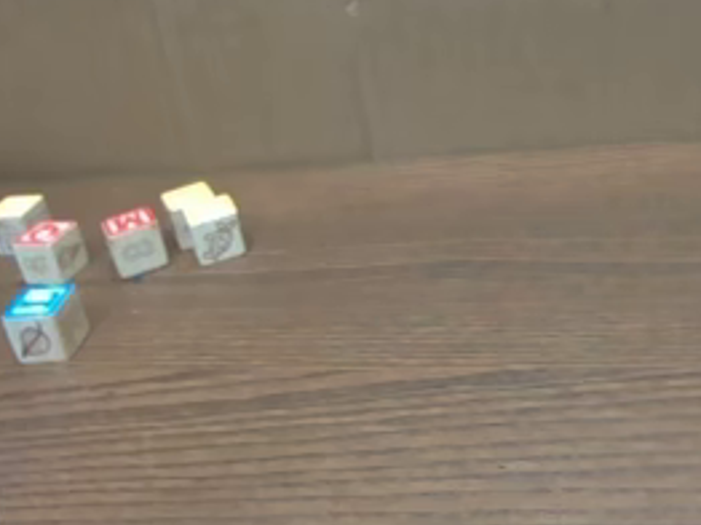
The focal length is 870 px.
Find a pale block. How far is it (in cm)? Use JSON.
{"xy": [52, 255], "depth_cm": 53.5}
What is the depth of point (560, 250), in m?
0.502
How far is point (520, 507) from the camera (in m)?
0.334
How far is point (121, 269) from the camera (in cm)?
53.5
